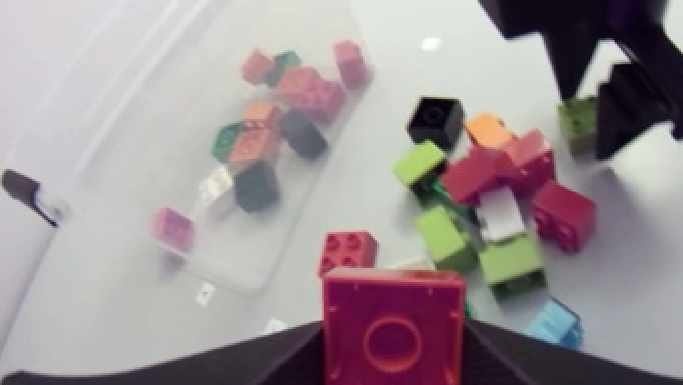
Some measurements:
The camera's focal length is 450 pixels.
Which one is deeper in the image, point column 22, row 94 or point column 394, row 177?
point column 22, row 94
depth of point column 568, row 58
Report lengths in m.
0.243
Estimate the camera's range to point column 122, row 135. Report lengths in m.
0.195
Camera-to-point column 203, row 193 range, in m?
0.261
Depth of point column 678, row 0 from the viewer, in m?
0.290
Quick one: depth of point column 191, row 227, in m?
0.258
